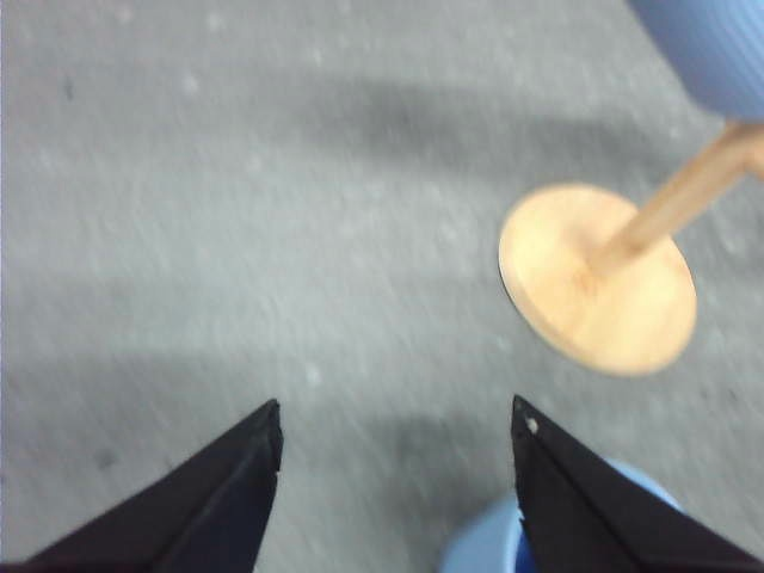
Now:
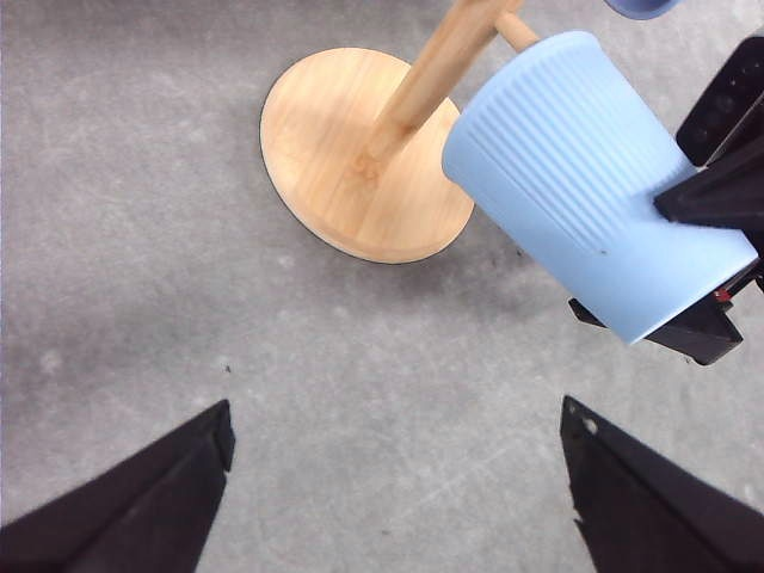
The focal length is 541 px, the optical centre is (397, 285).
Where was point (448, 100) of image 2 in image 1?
[669, 241]
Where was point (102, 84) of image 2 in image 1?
[391, 188]
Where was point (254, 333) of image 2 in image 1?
[469, 400]
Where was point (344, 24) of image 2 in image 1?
[579, 171]
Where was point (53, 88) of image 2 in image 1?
[359, 186]
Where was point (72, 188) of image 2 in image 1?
[357, 255]
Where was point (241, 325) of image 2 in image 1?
[460, 390]
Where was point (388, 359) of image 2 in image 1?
hidden
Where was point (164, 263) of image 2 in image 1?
[409, 324]
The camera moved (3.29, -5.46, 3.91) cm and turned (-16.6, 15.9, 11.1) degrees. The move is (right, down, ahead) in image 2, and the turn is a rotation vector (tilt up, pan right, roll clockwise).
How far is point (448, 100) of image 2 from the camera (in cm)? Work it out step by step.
Match in image 1: (669, 241)
Lens distortion: small
With the camera's turn undone = (669, 241) rotated by (16.6, -15.9, -11.1) degrees = (486, 49)
Disparity in y = 49 − 100 = -51 px
Pixels from centre = 49 − 285 = -236 px
Depth = (focal length × move down − pixels from centre × move ahead) ÷ disparity = (541 × (-5.46) − (-236) × 3.91) ÷ (-51) = (-2953.86 − (-922.76)) ÷ (-51) = -2031.1 ÷ (-51) = 39.8 cm
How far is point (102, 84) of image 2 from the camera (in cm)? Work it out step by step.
Match in image 1: (391, 188)
Lens distortion: small
With the camera's turn undone = (391, 188) rotated by (16.6, -15.9, -11.1) degrees = (188, 22)
Disparity in x = 188 − 102 = 86 px
Pixels from centre = 188 − 397 = -209 px
Depth = (focal length × move right − pixels from centre × move ahead) ÷ disparity = (541 × 3.29 − (-209) × 3.91) ÷ 86 = (1779.89 − (-817.19)) ÷ 86 = 2597.08 ÷ 86 = 30.2 cm
